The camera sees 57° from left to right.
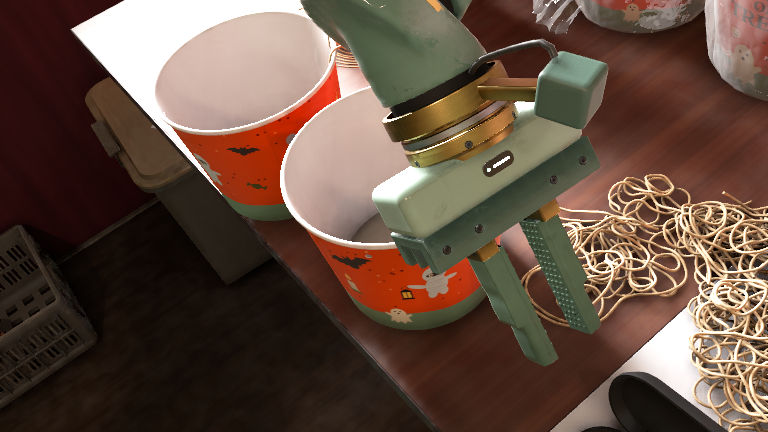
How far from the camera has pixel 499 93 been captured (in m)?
0.34

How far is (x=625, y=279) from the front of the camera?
58.7 cm

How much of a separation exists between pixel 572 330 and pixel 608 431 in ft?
0.31

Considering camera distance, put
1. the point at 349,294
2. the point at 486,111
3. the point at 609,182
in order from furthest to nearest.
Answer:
the point at 609,182
the point at 349,294
the point at 486,111

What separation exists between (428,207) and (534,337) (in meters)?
0.10

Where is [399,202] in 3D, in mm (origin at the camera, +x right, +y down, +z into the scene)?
(8, -7, 353)

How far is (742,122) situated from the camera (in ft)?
2.23

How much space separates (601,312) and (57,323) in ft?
4.61

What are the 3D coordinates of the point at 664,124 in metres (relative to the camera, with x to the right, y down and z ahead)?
(0.274, -0.089, 0.697)

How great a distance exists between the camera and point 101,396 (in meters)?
1.49

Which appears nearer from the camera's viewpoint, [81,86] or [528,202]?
[528,202]

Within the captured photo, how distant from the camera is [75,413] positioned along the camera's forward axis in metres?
1.47

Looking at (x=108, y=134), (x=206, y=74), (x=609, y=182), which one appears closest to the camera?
(x=609, y=182)

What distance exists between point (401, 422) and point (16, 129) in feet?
3.34

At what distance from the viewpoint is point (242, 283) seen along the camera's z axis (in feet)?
5.29

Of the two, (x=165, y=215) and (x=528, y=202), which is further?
(x=165, y=215)

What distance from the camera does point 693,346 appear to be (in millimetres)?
511

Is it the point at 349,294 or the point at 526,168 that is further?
the point at 349,294

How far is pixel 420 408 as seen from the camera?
553 millimetres

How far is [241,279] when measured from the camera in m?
1.62

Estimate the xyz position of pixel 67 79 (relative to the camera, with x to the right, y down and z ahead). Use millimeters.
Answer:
(-681, -294, 1539)

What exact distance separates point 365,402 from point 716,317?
0.91m

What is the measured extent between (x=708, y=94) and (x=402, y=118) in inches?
18.90
